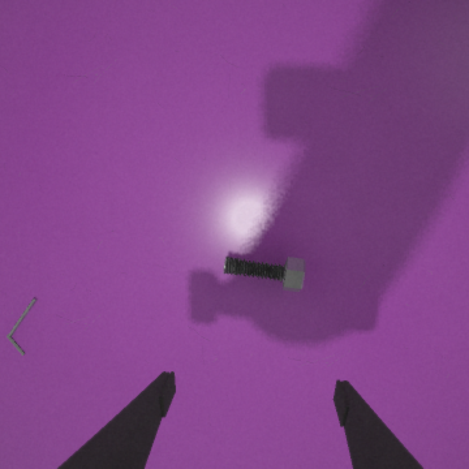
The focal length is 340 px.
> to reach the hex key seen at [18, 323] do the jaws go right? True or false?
false
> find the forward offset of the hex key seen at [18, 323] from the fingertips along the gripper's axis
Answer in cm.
approximately 7.6 cm
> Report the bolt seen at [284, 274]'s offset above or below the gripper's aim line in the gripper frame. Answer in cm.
up 4.1 cm
